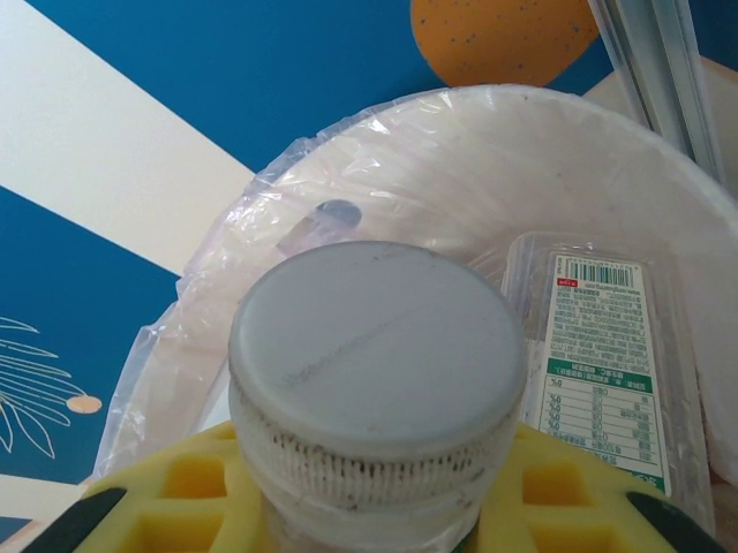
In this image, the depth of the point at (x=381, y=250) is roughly 7.5 cm.
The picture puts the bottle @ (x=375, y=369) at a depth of 5.9 cm.
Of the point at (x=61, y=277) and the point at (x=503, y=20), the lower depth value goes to the point at (x=503, y=20).
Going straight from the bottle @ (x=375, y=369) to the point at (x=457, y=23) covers 30.3 cm.
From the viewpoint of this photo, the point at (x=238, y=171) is 33.8 cm away.
